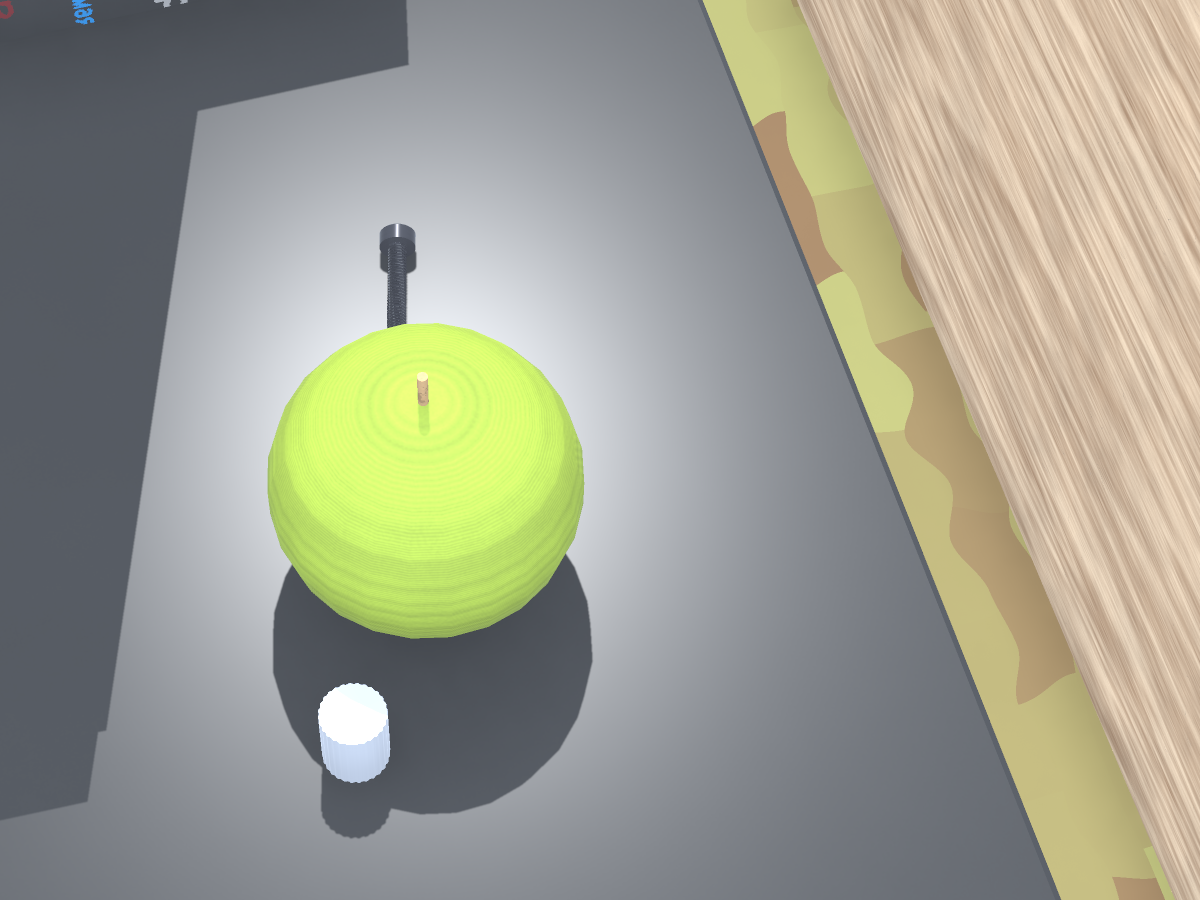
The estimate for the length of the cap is 24 mm.
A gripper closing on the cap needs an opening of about 16 mm.
